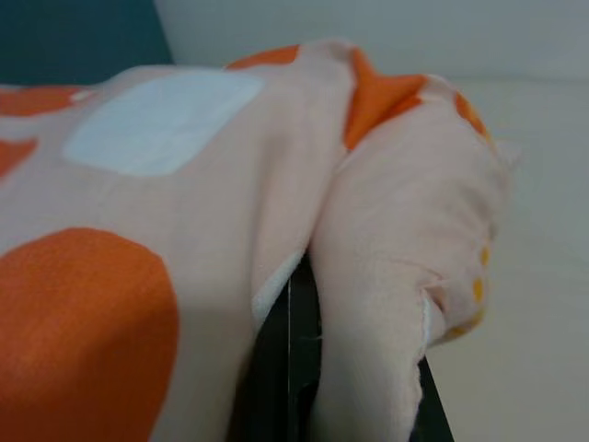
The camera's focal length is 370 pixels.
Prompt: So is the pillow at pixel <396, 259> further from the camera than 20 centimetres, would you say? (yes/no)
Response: No

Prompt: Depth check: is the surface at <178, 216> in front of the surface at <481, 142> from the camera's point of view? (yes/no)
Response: Yes

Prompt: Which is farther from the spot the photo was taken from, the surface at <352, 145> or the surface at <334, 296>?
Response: The surface at <352, 145>

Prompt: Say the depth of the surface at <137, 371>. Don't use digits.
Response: Six centimetres

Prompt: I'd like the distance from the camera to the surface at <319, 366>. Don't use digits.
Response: Six centimetres

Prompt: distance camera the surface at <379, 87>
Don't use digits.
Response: Thirteen centimetres

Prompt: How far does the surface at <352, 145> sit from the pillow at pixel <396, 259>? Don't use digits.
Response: Five centimetres

